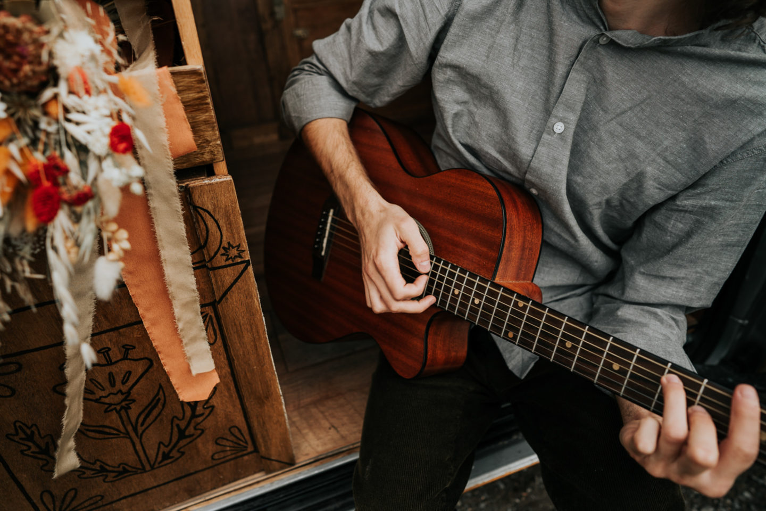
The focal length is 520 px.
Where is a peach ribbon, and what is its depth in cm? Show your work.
Location: (156, 299)
Edges: (123, 192), (190, 399)
Apparent size = √((190 − 123)² + (399 − 192)²) = 218 px
Physical size ≈ 24.7 cm
Depth = focal length × physical size / apparent size = 520 × 24.7 / 218 = 58.9 cm
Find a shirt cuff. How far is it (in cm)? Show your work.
Location: (315, 102)
Edges: (282, 106), (358, 100)
Apparent size = √((358 − 282)² + (106 − 100)²) = 76 px
Physical size ≈ 12.0 cm
Depth = focal length × physical size / apparent size = 520 × 12.0 / 76 = 82.1 cm
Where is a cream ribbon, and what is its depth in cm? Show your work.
Location: (76, 365)
Edges: (62, 474), (94, 244)
Apparent size = √((94 − 62)² + (474 − 244)²) = 232 px
Physical size ≈ 26.1 cm
Depth = focal length × physical size / apparent size = 520 × 26.1 / 232 = 58.5 cm
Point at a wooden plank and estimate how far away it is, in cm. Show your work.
Location: (240, 308)
Edges: (207, 178), (281, 467)
Apparent size = √((281 − 207)² + (467 − 178)²) = 298 px
Physical size ≈ 39.0 cm
Depth = focal length × physical size / apparent size = 520 × 39.0 / 298 = 68.1 cm
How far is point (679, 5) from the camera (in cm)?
61.5
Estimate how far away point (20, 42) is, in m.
0.398
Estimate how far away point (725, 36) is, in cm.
59.0
